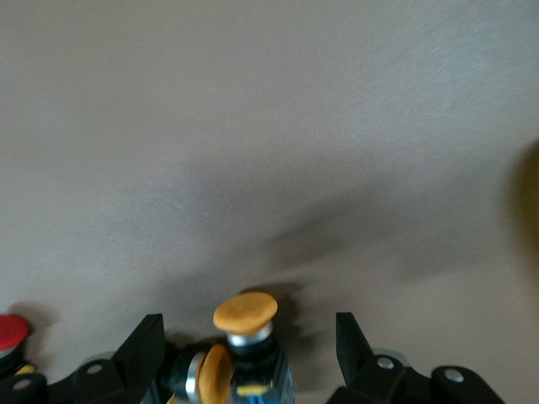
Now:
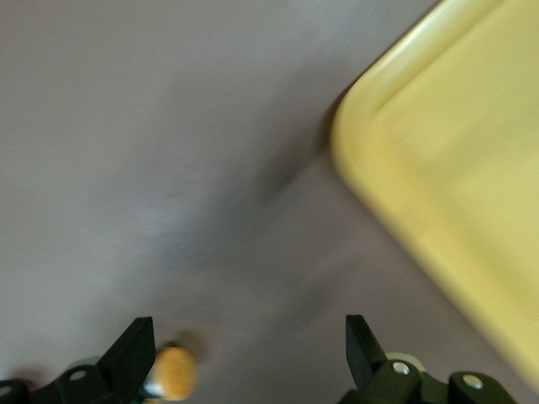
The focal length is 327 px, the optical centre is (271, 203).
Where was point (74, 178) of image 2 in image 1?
[215, 115]
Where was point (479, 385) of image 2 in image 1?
on the gripper
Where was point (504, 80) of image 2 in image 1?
out of view
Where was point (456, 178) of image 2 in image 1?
out of view
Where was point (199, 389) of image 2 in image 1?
out of view
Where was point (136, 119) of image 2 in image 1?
[318, 77]
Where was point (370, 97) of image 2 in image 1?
out of view
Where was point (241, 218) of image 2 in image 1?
[379, 222]
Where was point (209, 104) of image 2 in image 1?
[405, 89]
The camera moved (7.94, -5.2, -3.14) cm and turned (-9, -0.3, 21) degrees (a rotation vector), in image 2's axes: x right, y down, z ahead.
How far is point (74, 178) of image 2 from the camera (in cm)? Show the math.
In image 1: (215, 115)
Lens distortion: small
Corrected for the turn = (215, 115) rotated by (9, 0.3, -21) degrees = (175, 86)
Parallax in x = 175 − 74 = 101 px
Pixels from centre = 175 − 271 = -96 px
Depth = (focal length × move right − pixels from centre × move ahead) ÷ parallax = (327 × 7.94 − (-96) × (-3.14)) ÷ 101 = (2596.38 − 301.44) ÷ 101 = 2294.94 ÷ 101 = 22.7 cm
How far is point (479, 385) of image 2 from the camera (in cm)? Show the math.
In image 1: it moves with the camera, so can't triangulate
Estimated depth ≈ 9.2 cm
